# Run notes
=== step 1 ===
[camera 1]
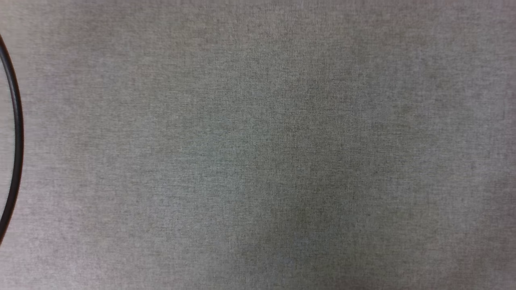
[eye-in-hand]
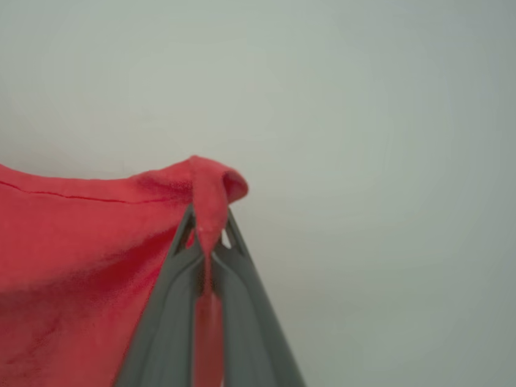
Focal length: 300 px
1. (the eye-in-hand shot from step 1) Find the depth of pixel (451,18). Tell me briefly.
Somewhere near 30.4 cm.
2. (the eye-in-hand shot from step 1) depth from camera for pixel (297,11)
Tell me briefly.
Approximately 30.7 cm.
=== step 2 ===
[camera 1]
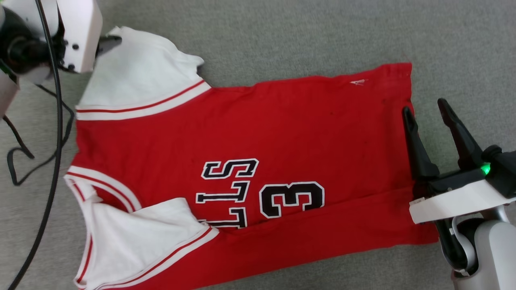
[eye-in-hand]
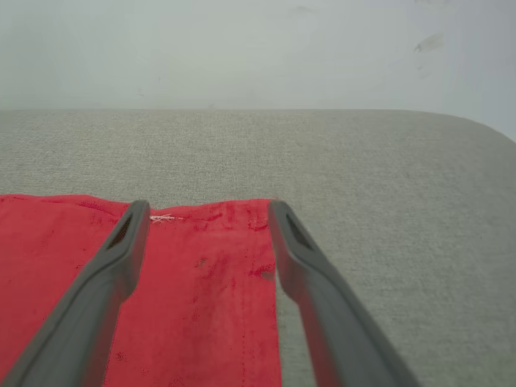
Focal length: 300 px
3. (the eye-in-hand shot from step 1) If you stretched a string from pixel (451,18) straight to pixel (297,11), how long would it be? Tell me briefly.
14.3 cm or so.
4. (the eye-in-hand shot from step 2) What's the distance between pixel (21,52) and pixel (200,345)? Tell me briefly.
58.3 cm
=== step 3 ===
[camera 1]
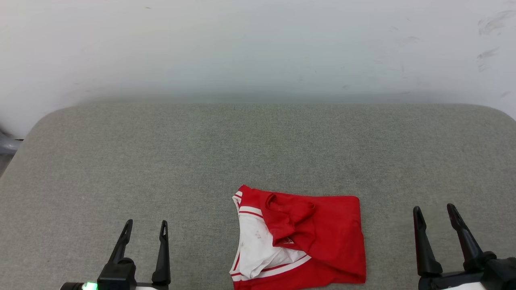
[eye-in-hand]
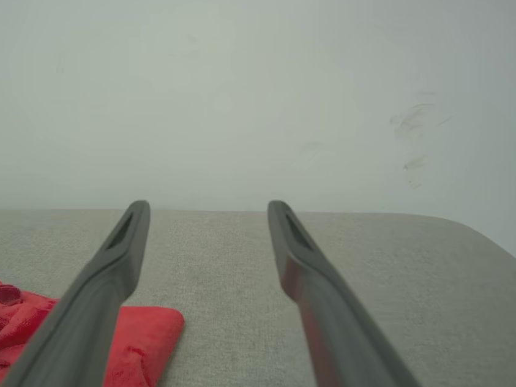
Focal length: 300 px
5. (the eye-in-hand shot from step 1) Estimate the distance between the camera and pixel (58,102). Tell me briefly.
33.5 cm, roughly.
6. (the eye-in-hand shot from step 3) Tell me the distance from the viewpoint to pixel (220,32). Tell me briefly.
Estimated at 58.1 cm.
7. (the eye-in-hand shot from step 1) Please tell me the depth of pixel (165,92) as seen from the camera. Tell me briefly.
About 33.1 cm.
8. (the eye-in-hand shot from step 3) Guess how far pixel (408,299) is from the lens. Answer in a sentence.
The camera is 32.4 cm from pixel (408,299).
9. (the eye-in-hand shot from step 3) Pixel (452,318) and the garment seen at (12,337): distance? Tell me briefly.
roughly 37.9 cm
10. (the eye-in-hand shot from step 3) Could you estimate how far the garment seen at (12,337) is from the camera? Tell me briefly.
Looks like 19.1 cm.
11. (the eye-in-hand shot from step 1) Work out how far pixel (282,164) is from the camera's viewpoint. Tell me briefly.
35.9 cm.
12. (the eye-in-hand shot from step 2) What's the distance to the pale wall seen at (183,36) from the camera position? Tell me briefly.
46.3 cm.
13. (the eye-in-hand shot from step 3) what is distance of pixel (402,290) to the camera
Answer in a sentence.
It's about 33.9 cm away.
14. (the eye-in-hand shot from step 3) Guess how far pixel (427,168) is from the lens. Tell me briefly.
68.9 cm from the camera.
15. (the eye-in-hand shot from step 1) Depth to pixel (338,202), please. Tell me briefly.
Around 37.0 cm.
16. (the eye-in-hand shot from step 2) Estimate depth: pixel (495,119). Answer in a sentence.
I'd estimate 59.8 cm.
